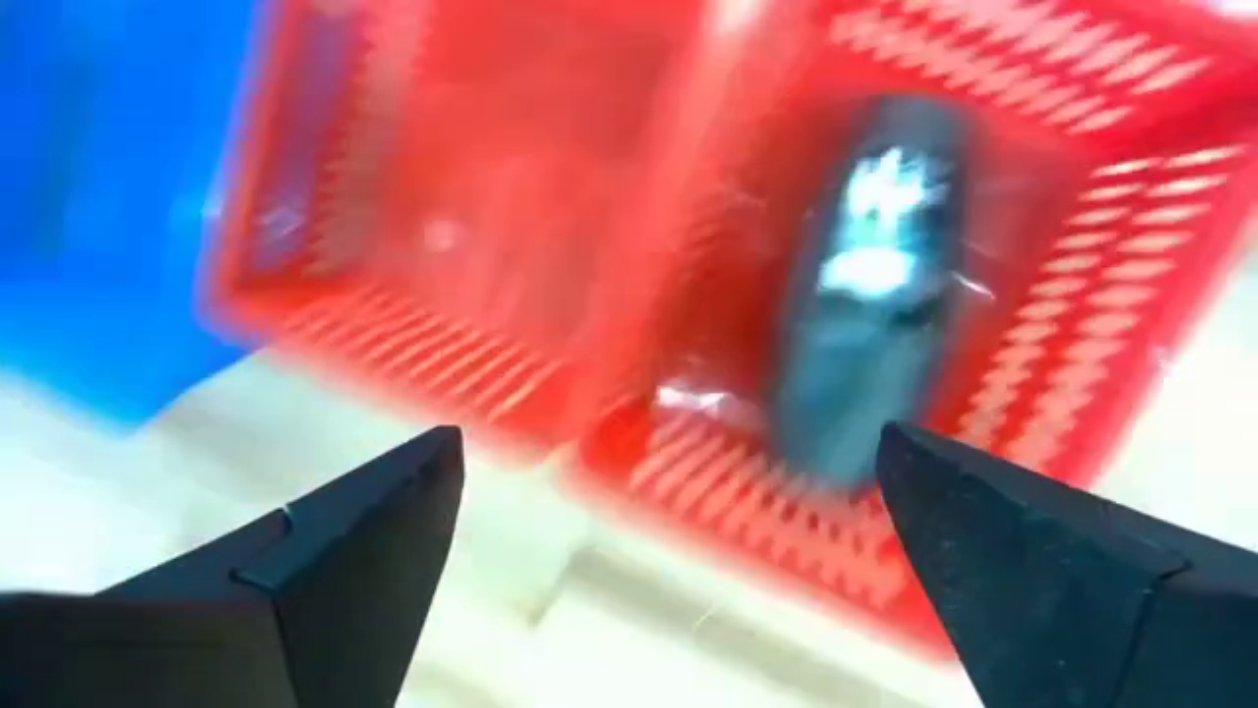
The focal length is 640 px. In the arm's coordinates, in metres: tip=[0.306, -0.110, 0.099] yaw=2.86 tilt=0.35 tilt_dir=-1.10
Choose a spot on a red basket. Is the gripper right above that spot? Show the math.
Red basket: pixel (1023, 295)
Going straight down, the gripper lands at: (737, 380)
Gap right in the image: about 0.083 m
Gap up in the image: about 0.027 m
Image right, in the arm's axes = (cos(yaw), sin(yaw)) = (cos(2.86), sin(2.86)) = (-0.961, 0.278)
Image up, in the arm's axes = (-sin(yaw), cos(yaw)) = (-0.278, -0.961)
Move = gap right * image right + gap up * image up = 0.083 * (-0.961, 0.278) + 0.027 * (-0.278, -0.961) = (-0.087, -0.003) m
New position = tip + move = (0.306, -0.110) + (-0.087, -0.003) = (0.219, -0.113) m
Distance to move = sqrt((-0.087)^2 + (-0.003)^2) = 0.087 m
Lined up (within 0.02 m)? 0.087 >= 0.02, so no
